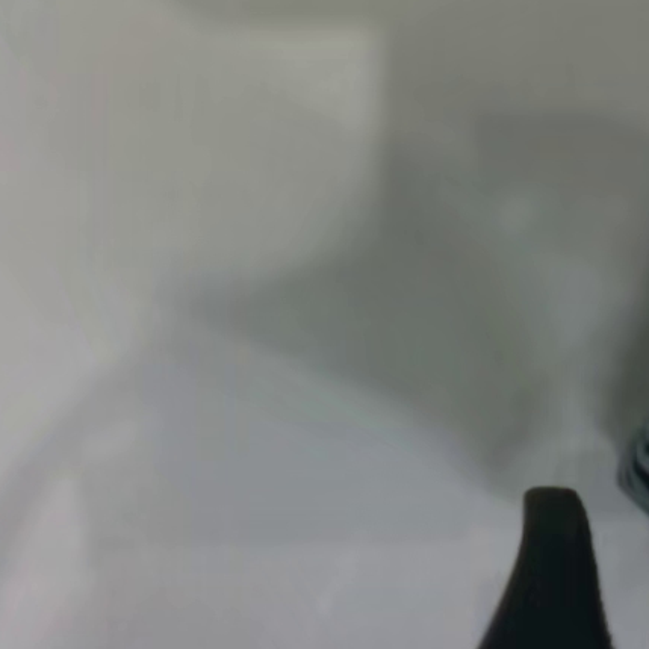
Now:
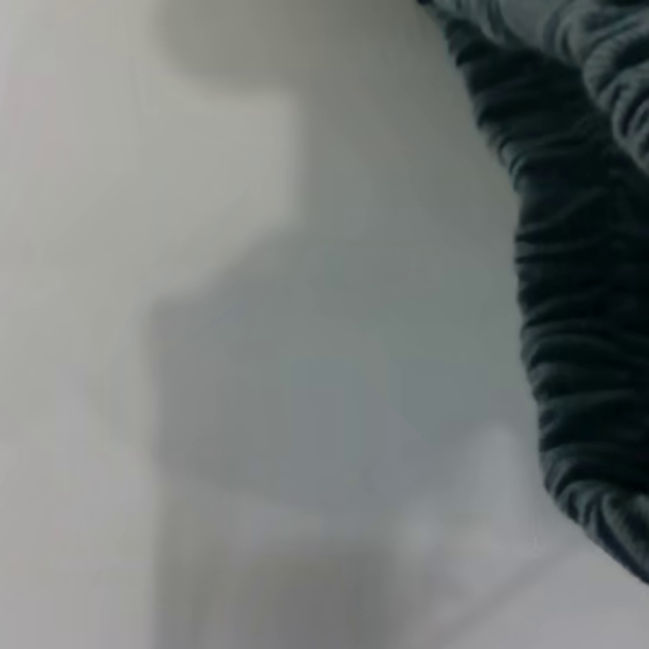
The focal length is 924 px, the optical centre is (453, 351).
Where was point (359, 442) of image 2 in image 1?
out of view
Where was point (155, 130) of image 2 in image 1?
[260, 421]
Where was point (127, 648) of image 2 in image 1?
out of view
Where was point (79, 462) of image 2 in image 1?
out of view
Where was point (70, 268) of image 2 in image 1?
[6, 574]
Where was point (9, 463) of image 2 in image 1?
out of view
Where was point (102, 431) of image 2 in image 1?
out of view
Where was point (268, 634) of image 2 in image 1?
out of view
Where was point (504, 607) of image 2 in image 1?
out of view
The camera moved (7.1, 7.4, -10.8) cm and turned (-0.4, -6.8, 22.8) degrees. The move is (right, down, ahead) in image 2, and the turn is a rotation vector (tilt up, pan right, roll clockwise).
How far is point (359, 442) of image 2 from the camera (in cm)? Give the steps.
Same point in image 1: out of view, so can't triangulate
Estimated depth ≈ 27.7 cm
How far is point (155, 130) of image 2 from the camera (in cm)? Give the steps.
Same point in image 1: (260, 421)
Lens distortion: small
Corrected for the turn = (260, 421) rotated by (0.4, 6.8, -22.8) degrees = (409, 461)
Shift in y = 461 - 130 = 331 px
Pixels from centre = 461 - 351 = 110 px
Depth = (focal length * move down - pixels from centre * move ahead) / shift = (924 * 7.4 - 110 * (-10.8)) / 331 = (6837.6 - (-1188)) / 331 = 8025.6 / 331 = 24.2 cm
